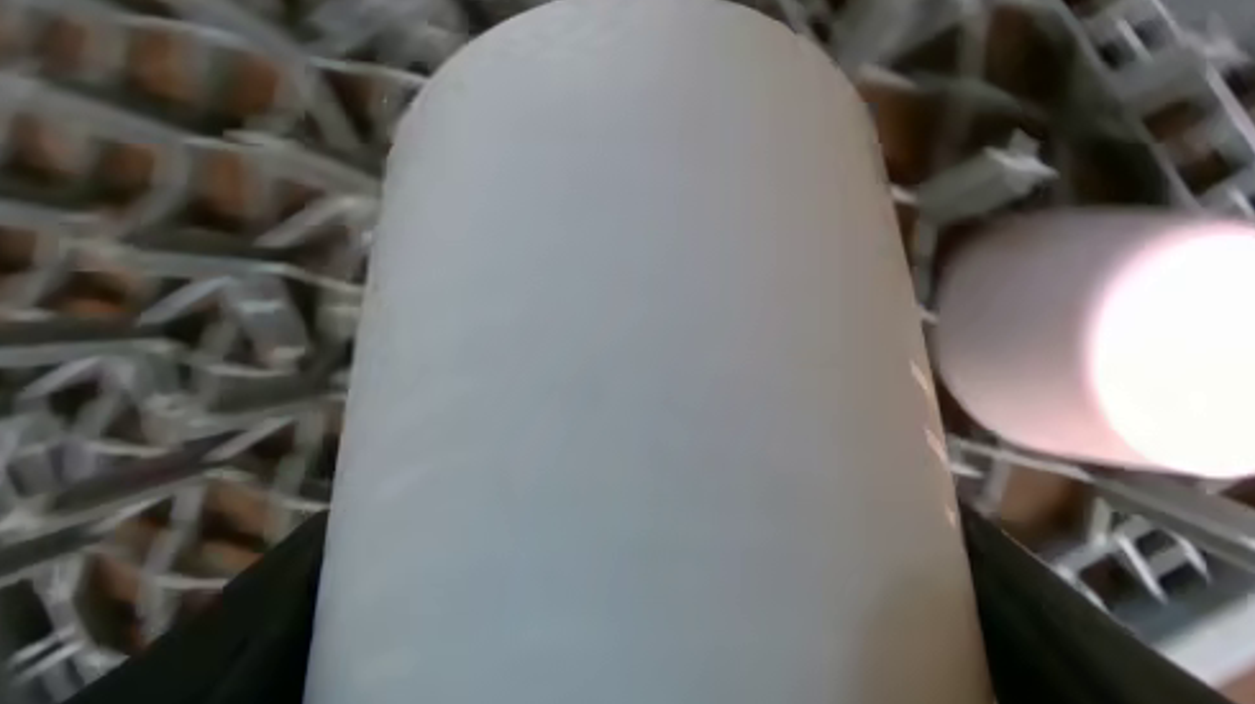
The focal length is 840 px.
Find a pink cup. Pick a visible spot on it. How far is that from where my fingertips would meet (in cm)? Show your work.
Where the fingertips would meet: at (623, 578), depth: about 9.5 cm
Pink cup: at (1146, 339), depth: about 17.7 cm
Ahead = object depth - fingertip depth = 17.7 - 9.5 = 8.2 cm
Right of the fingertips: about 11.2 cm
Down from the fingertips: about -2.1 cm
Distance = sqrt(ahead^2 + right^2 + down^2) = sqrt(8.2^2 + 11.2^2 + (-2.1)^2) = 14.0 cm
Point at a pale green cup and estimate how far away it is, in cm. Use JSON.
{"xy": [633, 352], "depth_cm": 7.0}
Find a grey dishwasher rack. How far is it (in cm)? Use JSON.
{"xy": [70, 200], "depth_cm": 30.7}
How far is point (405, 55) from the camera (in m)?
0.295
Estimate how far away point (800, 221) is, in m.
0.081
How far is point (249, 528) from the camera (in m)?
0.308
